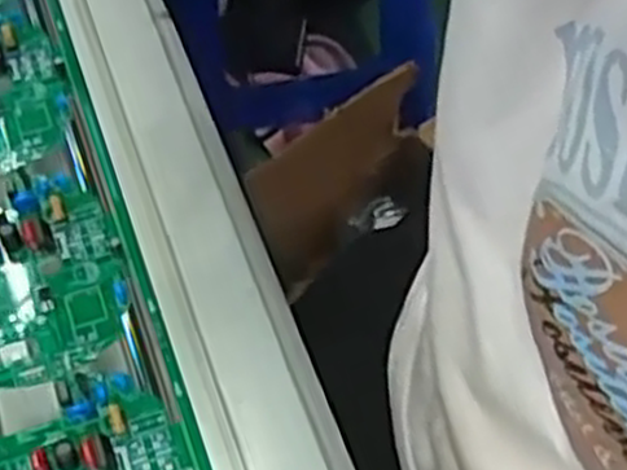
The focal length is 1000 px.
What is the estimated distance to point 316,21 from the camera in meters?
1.443

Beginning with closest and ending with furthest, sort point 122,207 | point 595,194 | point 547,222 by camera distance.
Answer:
point 595,194, point 547,222, point 122,207

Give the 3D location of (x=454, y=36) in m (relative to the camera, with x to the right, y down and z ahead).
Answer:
(0.048, -0.068, 0.340)

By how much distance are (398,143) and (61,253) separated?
770mm

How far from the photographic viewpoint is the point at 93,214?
17.25 inches

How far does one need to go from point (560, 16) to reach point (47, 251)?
236 mm

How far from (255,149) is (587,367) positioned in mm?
1021

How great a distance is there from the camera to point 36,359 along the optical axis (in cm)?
40.1

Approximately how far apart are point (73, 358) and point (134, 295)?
36 millimetres

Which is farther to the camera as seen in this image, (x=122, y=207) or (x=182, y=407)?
(x=122, y=207)

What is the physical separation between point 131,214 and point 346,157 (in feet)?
2.301

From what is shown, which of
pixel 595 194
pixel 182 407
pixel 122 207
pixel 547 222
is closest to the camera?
pixel 595 194

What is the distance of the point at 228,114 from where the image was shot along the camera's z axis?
1.185 metres

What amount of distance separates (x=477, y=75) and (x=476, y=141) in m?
0.024

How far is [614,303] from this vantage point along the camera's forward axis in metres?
0.295

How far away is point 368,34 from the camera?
153.7 cm

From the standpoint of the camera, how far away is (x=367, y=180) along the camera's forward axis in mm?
1169

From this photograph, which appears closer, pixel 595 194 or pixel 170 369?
pixel 595 194

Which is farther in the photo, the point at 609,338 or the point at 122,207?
the point at 122,207

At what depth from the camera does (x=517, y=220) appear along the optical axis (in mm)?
348

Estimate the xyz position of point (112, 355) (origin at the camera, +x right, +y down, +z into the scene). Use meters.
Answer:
(-0.080, 0.048, 0.401)

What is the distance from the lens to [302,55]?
4.686 ft

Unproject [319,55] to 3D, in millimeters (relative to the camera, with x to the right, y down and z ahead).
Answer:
(8, -260, 1434)
